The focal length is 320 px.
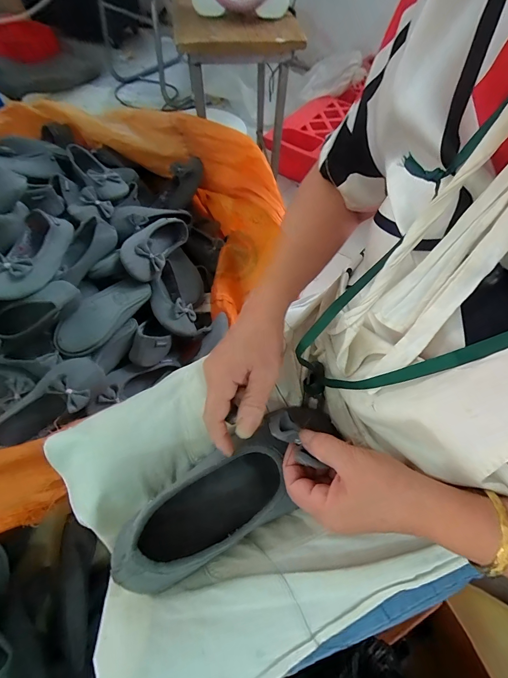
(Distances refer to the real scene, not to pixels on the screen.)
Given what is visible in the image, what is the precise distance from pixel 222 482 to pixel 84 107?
256.2cm

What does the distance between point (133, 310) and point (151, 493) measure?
0.501 m

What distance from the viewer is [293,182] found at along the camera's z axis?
1295mm

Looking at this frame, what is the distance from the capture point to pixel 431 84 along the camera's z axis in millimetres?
182

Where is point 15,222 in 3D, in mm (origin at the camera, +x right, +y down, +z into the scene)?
(-489, -238, 651)

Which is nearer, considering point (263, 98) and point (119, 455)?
point (119, 455)

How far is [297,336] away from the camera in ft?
1.335

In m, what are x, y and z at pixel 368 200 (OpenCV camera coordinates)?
(0.119, -0.145, 0.331)

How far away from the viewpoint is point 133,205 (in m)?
0.875

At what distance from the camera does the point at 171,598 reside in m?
0.272

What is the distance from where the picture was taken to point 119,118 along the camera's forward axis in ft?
3.360

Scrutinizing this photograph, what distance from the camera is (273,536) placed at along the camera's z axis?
30.6 cm

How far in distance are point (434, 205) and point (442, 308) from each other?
0.194 feet

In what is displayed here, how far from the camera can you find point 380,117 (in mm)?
249

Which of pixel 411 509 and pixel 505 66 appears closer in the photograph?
pixel 505 66

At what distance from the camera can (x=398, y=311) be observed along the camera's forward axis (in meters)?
0.217

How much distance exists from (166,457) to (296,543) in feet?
0.506

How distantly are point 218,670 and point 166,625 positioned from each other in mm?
52

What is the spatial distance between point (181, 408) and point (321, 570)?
0.201 m

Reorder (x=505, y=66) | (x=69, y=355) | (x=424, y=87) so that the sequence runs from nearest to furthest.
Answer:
(x=505, y=66) < (x=424, y=87) < (x=69, y=355)

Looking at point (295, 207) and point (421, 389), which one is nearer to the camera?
point (421, 389)

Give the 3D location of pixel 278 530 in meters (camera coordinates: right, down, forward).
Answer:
(0.024, 0.187, 0.311)

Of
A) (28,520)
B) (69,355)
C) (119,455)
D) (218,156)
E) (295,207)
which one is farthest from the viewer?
(218,156)
